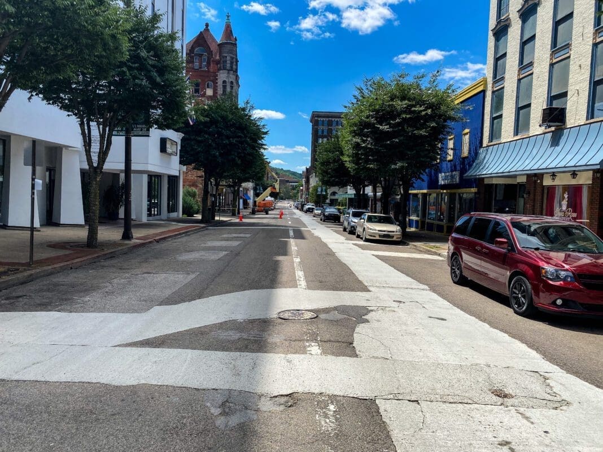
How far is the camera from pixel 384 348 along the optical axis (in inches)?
214

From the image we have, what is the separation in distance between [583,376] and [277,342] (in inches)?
134

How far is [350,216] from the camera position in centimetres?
2712

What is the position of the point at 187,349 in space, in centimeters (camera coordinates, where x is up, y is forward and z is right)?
(-142, 515, -130)

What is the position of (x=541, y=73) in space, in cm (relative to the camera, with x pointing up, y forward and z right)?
(599, 1759, 941)

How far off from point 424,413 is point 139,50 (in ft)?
41.8

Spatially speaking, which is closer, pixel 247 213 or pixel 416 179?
pixel 416 179

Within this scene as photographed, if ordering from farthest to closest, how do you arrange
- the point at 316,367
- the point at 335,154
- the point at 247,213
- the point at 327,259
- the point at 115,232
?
the point at 247,213, the point at 335,154, the point at 115,232, the point at 327,259, the point at 316,367

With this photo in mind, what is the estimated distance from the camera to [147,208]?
2933cm

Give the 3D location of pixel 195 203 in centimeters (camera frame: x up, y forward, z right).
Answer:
(202, 4119, -970)

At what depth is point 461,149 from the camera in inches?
973

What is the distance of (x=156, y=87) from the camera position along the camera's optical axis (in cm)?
1366

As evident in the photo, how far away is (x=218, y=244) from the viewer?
56.7 ft

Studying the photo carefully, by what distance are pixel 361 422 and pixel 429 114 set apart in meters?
20.1

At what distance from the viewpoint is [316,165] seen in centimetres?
4538

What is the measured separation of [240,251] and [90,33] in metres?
8.05

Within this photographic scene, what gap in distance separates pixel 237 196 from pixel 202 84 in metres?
20.1

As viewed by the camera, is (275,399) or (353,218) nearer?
(275,399)

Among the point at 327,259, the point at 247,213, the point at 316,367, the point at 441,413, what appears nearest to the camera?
the point at 441,413

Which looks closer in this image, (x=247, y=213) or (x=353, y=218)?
(x=353, y=218)

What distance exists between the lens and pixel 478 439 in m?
3.37

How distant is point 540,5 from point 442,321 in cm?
1699

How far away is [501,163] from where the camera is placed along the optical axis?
1955cm
